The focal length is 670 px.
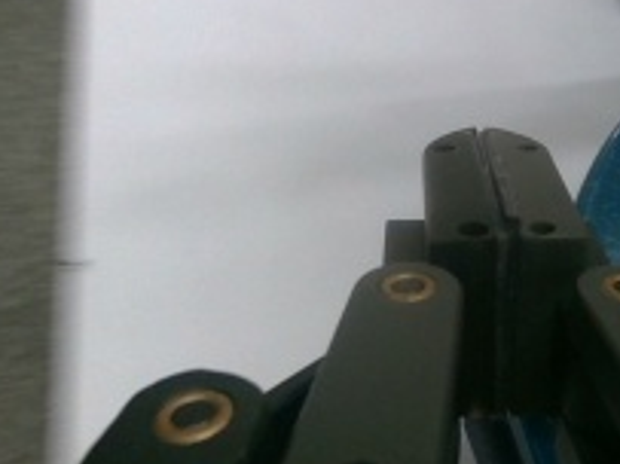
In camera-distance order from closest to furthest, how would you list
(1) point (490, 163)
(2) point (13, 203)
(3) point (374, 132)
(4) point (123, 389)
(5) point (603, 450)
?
(5) point (603, 450) → (1) point (490, 163) → (4) point (123, 389) → (3) point (374, 132) → (2) point (13, 203)

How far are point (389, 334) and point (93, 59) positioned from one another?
150mm

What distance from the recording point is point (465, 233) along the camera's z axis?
8.8 cm

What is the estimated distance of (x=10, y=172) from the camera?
1.062 meters

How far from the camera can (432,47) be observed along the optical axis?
0.193m

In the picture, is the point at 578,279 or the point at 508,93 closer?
the point at 578,279

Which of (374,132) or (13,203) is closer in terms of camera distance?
(374,132)

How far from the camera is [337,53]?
0.632ft

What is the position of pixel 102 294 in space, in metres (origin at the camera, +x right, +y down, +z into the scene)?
(-0.045, 0.014, 0.162)

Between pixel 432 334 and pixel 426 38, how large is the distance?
14.4cm

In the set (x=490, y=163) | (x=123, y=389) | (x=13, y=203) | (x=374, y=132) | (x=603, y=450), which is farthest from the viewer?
(x=13, y=203)

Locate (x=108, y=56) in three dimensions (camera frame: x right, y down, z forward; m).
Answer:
(-0.054, -0.048, 0.193)

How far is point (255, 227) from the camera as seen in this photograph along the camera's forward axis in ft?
0.548

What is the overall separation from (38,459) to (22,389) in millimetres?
92

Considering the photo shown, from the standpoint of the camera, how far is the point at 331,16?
0.653 feet

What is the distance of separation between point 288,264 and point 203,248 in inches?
0.81

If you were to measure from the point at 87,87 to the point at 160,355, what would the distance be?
0.258ft

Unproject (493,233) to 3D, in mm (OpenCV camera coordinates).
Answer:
(24, 0, 84)

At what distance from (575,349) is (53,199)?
1.042m

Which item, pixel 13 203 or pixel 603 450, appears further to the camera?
pixel 13 203

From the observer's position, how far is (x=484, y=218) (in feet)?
0.290

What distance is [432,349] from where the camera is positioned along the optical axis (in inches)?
2.68

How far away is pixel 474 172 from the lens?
0.337 ft
